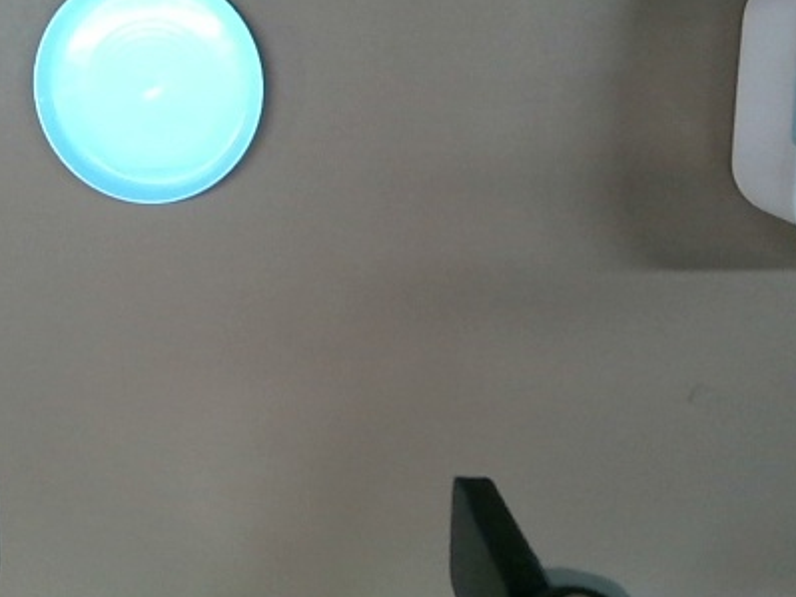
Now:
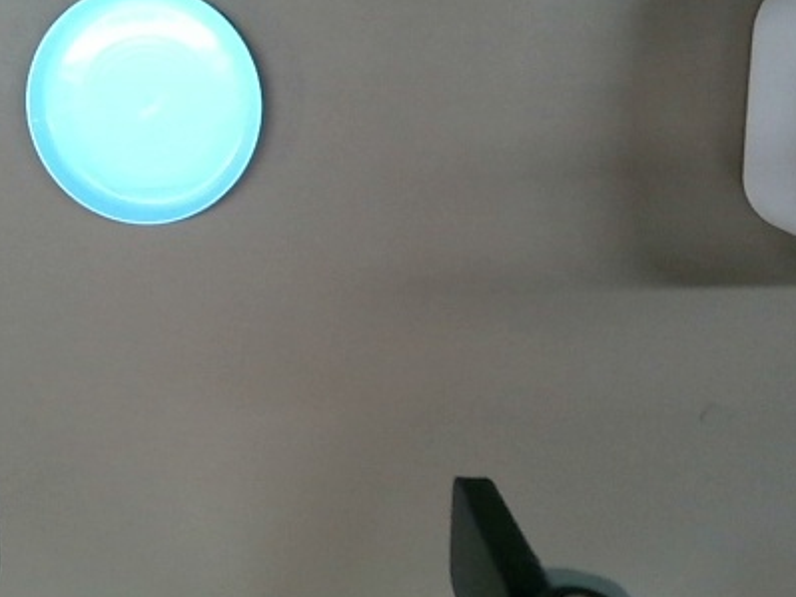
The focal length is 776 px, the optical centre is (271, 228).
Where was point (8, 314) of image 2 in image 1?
[14, 292]
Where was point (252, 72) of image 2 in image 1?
[254, 56]
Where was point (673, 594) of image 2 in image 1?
[662, 574]
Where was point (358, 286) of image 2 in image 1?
[355, 266]
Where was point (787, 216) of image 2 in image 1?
[771, 198]
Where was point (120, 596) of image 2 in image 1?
[121, 569]
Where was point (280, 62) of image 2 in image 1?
[281, 47]
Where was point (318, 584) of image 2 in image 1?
[314, 558]
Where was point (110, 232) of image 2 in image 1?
[114, 212]
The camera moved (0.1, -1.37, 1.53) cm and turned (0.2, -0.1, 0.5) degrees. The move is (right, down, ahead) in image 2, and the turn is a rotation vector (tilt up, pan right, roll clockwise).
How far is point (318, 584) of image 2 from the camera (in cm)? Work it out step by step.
Same point in image 1: (314, 558)
Lens distortion: small
With the camera's turn undone = (314, 558) rotated by (-0.2, 0.1, -0.5) degrees = (318, 561)
Parallax in y = 561 - 584 = -23 px
Pixels from centre = 561 - 228 = 333 px
Depth = (focal length × move down - pixels from centre × move ahead) / parallax = (776 × (-1.37) - 333 × 1.53) / (-23) = (-1063.12 - 509.49) / (-23) = -1572.61 / (-23) = 68.4 cm
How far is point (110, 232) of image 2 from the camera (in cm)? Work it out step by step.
Same point in image 1: (114, 212)
Lens distortion: small
With the camera's turn undone = (114, 212) rotated by (-0.2, 0.1, -0.5) degrees = (115, 216)
Parallax in y = 216 - 232 = -16 px
Pixels from centre = 216 - 228 = -12 px
Depth = (focal length × move down - pixels from centre × move ahead) / parallax = (776 × (-1.37) - (-12) × 1.53) / (-16) = (-1063.12 - (-18.36)) / (-16) = -1044.76 / (-16) = 65.3 cm
